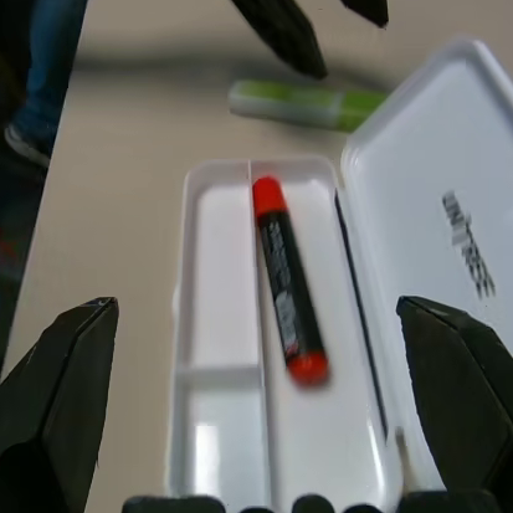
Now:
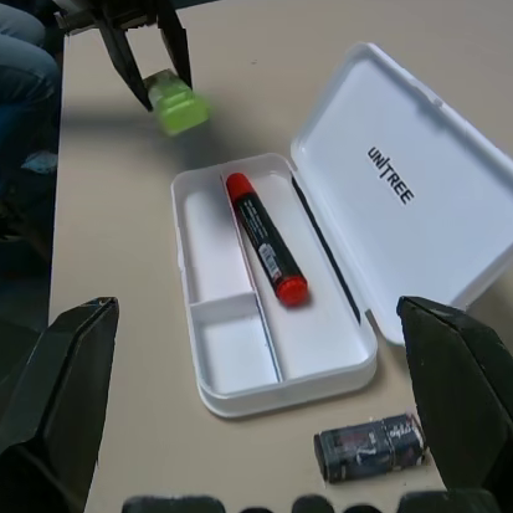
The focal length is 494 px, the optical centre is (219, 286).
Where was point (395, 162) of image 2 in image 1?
[477, 229]
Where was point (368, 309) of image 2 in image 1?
[399, 426]
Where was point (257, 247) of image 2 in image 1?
[275, 295]
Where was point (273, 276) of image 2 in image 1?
[288, 346]
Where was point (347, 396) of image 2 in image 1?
out of view
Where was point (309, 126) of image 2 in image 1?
[372, 130]
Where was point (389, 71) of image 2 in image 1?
[498, 90]
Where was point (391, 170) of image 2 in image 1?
[470, 240]
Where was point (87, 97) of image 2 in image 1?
[111, 26]
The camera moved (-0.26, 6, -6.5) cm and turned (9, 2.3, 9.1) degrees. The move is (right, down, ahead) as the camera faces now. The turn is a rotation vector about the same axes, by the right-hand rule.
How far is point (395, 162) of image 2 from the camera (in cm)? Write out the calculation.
Same point in image 1: (477, 229)
Lens distortion: small
With the camera's turn undone = (477, 229) rotated by (-9, -2.3, -9.1) degrees = (444, 270)
Parallax in y = 270 - 162 = 108 px
Pixels from centre = 270 - 286 = -16 px
Depth = (focal length × move down - pixels from centre × move ahead) / parallax = (494 × 6 - (-16) × (-6.5)) / 108 = (2964 - 104) / 108 = 2860 / 108 = 26.5 cm
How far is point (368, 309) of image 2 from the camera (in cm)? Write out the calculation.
Same point in image 1: (399, 426)
Lens distortion: small
With the camera's turn undone = (399, 426) rotated by (-9, -2.3, -9.1) degrees = (413, 480)
Parallax in y = 480 - 309 = 171 px
Pixels from centre = 480 - 286 = 194 px
Depth = (focal length × move down - pixels from centre × move ahead) / parallax = (494 × 6 - 194 × (-6.5)) / 171 = (2964 - (-1261)) / 171 = 4225 / 171 = 24.7 cm
